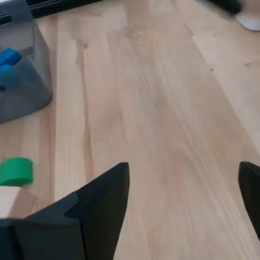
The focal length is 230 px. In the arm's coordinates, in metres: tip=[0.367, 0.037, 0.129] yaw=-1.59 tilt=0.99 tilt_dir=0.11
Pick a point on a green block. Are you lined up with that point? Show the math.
Green block: at (16, 171)
Going straight down, the gripper lands at: (200, 234)
Offset right in the image ≈ -0.202 m
Offset up in the image ≈ 0.068 m
Image right, in the arm's axes = (cos(yaw), sin(yaw)) = (cos(-1.59), sin(-1.59)) = (-0.019, -1.000)
Image up, in the arm's axes = (-sin(yaw), cos(yaw)) = (1.000, -0.019)
Move = offset right · image right + offset up · image up = -0.202 · (-0.019, -1.000) + 0.068 · (1.000, -0.019) = (0.072, 0.201) m
Goal = tip + move = (0.367, 0.037) + (0.072, 0.201) = (0.439, 0.238) m
Length of the move = √(0.072² + 0.201²) = 0.214 m
Lined up (within 0.02 m)? 0.214 ≥ 0.02, so no
